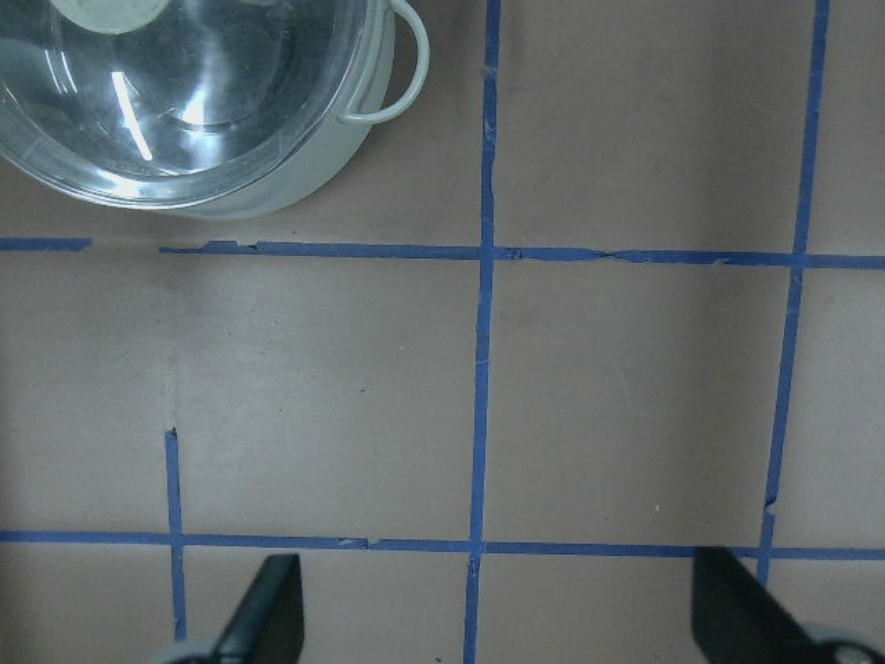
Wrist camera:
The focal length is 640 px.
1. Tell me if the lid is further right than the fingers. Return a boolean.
False
